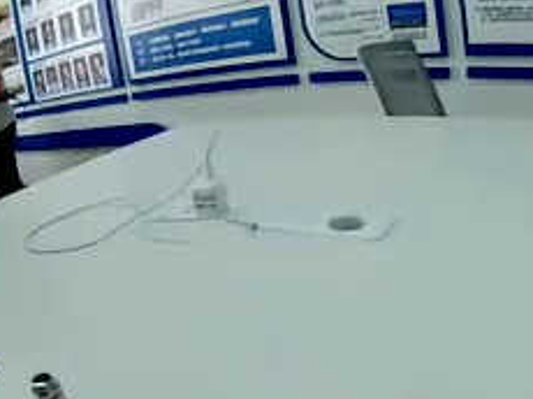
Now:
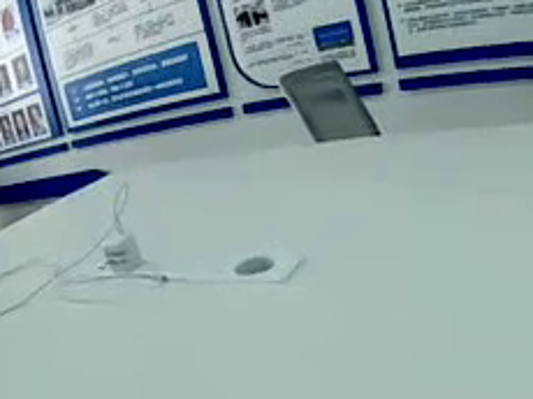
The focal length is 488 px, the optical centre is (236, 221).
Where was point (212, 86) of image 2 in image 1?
[280, 52]
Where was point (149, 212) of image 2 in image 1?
[236, 162]
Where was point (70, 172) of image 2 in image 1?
[128, 124]
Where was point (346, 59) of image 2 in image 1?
[418, 39]
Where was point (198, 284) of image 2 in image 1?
[289, 234]
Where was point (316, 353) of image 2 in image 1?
[418, 309]
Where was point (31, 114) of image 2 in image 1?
[93, 63]
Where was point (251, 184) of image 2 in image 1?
[331, 148]
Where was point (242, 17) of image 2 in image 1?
out of view
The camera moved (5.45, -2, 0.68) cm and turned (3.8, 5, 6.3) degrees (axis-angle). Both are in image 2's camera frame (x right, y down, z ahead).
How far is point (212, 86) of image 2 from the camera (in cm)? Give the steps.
Match in image 1: (280, 52)
Lens distortion: too large to triangulate
Estimated depth ≈ 239.6 cm
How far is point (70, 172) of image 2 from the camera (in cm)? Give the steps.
Match in image 1: (128, 124)
Lens distortion: too large to triangulate
Estimated depth ≈ 312.3 cm
